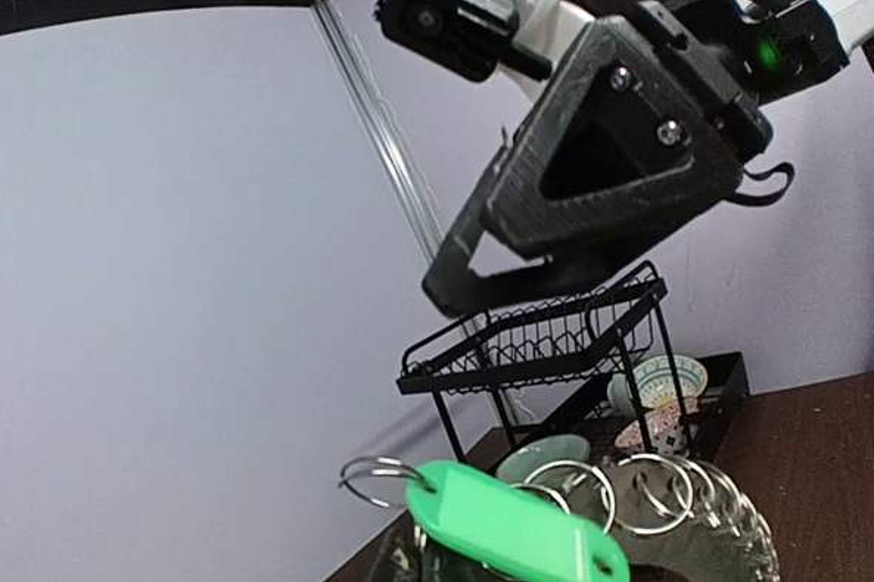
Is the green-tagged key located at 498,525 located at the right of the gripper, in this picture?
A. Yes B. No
A
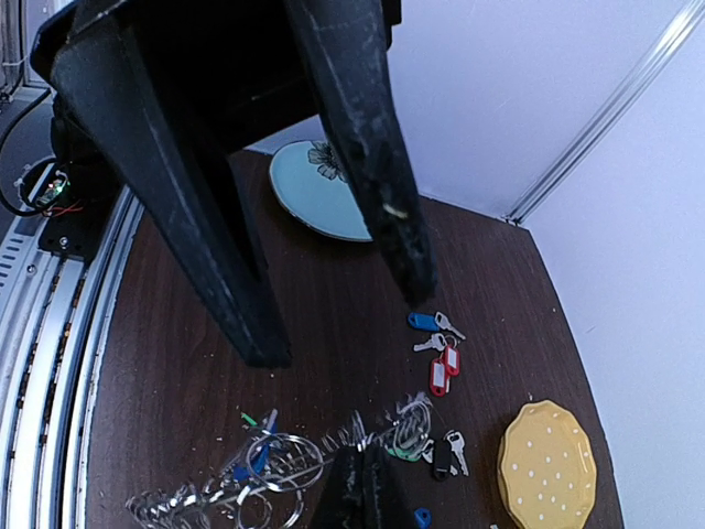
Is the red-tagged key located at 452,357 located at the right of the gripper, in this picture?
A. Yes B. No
A
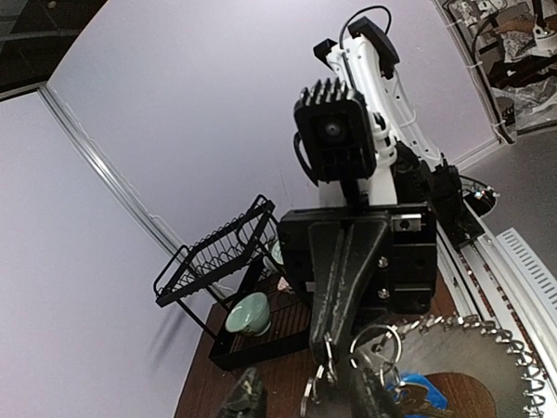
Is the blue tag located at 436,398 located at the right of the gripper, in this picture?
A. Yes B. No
A
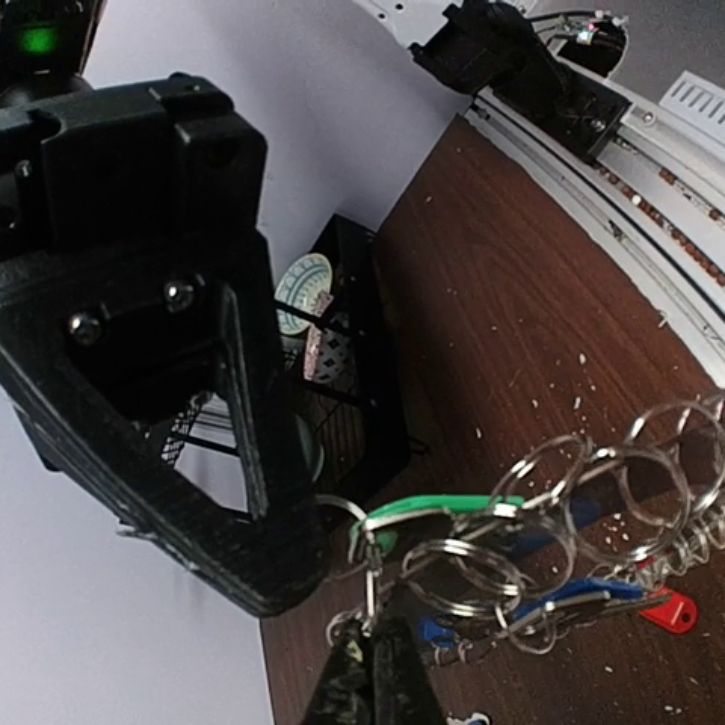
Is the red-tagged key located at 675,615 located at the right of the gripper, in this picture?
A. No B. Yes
B
